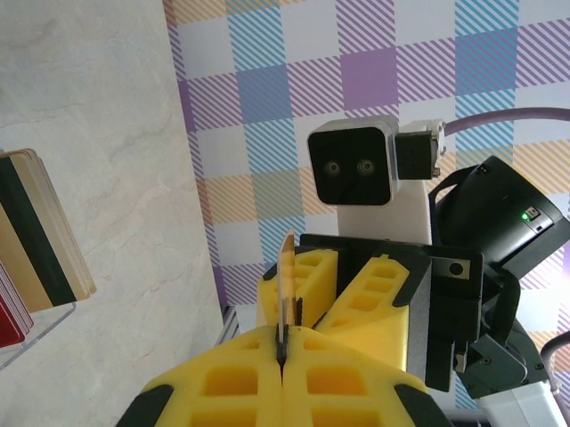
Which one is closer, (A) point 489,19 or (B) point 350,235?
(B) point 350,235

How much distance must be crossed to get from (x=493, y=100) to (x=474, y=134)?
6.2cm

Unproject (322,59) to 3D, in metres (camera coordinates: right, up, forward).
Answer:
(0.071, 0.256, 0.573)

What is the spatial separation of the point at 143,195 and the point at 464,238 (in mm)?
343

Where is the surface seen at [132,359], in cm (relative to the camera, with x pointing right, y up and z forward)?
(-15.6, -15.3, 36.6)

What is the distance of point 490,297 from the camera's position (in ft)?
0.782

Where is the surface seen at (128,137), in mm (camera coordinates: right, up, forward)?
(-172, 88, 396)

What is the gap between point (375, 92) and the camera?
577 millimetres

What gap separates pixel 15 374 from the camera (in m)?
0.237

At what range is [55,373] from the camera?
27.0 centimetres

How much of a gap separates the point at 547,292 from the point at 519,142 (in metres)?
0.287

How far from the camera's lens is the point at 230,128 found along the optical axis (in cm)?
62.4

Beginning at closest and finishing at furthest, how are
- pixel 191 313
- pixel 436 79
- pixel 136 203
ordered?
pixel 136 203
pixel 191 313
pixel 436 79

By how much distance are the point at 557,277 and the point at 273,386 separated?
29.72 inches

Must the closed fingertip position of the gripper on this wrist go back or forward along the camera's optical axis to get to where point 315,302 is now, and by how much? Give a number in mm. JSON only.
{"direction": "forward", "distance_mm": 55}

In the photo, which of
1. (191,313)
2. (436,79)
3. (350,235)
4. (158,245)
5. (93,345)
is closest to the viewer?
(350,235)

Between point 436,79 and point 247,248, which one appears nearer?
point 436,79

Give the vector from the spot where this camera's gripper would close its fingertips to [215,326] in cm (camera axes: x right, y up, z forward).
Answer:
(-11.2, -15.9, 51.6)

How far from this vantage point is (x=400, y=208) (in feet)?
0.598

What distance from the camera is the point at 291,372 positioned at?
2.59 inches

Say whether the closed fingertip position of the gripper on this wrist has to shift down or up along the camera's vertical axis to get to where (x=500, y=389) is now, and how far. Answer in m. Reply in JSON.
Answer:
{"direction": "down", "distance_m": 0.092}

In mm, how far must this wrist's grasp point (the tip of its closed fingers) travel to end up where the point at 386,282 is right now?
61

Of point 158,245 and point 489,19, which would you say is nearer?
point 158,245

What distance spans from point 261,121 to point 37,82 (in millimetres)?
378

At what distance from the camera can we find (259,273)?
69.8 centimetres

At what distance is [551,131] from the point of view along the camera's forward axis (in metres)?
0.549

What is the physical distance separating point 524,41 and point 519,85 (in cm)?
6.4
